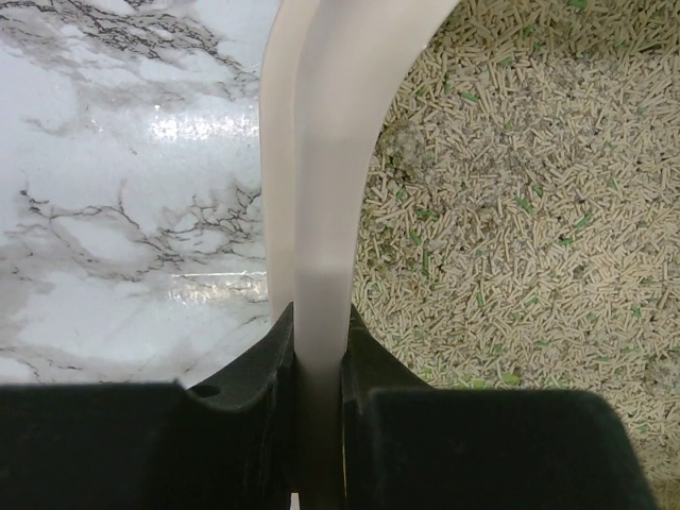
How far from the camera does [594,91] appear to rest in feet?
0.649

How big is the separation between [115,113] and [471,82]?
183mm

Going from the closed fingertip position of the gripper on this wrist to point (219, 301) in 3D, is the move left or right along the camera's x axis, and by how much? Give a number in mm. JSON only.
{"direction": "left", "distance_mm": 66}

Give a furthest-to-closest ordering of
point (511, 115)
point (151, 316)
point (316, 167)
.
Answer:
point (151, 316) > point (511, 115) > point (316, 167)

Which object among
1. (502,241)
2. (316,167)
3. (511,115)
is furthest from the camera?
(502,241)

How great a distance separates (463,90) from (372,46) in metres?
0.133

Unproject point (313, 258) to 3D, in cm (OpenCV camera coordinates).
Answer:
(-0.7, 0.0, 9.6)

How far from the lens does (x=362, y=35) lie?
8.0cm

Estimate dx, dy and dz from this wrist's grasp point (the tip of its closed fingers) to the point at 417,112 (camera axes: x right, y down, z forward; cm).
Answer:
(4.2, -9.0, 5.0)

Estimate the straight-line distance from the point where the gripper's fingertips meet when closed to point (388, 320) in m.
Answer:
0.099

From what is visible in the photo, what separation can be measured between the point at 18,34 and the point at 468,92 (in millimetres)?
227

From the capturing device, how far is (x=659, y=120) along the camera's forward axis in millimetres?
202

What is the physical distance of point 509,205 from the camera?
0.704 ft

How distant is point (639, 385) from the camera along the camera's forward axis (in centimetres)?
24.4

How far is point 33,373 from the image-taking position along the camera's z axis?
25.2 cm

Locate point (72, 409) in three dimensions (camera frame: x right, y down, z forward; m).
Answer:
(-0.021, 0.012, 0.032)

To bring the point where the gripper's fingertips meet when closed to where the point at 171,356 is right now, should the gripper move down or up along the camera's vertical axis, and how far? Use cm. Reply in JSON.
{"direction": "down", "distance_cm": 4.0}

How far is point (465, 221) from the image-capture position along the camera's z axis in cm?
21.8

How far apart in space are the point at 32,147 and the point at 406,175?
20.0cm

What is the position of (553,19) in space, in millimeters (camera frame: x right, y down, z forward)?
(96, -109, 187)

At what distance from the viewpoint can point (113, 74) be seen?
21.3 centimetres

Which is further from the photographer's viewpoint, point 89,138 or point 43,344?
point 43,344

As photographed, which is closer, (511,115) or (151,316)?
(511,115)

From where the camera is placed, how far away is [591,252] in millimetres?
222

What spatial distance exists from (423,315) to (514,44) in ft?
0.471

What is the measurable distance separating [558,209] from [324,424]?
175 millimetres

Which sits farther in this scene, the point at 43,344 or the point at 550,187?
the point at 43,344
